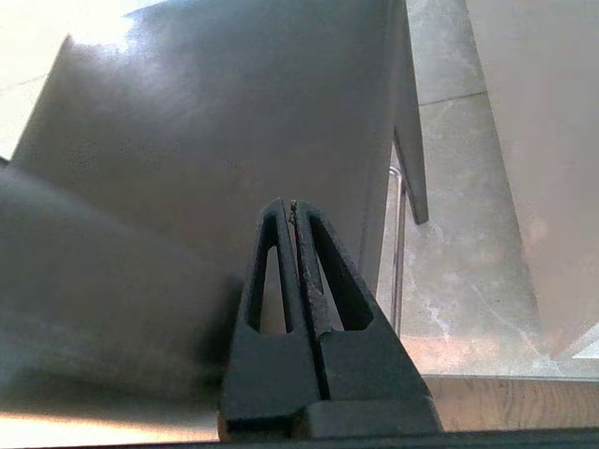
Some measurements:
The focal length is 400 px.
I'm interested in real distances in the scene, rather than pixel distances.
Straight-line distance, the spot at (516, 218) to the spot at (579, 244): 257 mm.
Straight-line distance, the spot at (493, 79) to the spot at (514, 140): 184 mm.
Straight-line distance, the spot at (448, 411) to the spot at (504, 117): 511 mm.
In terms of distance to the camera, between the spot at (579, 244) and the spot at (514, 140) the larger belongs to the spot at (514, 140).
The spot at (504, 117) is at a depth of 751 mm.
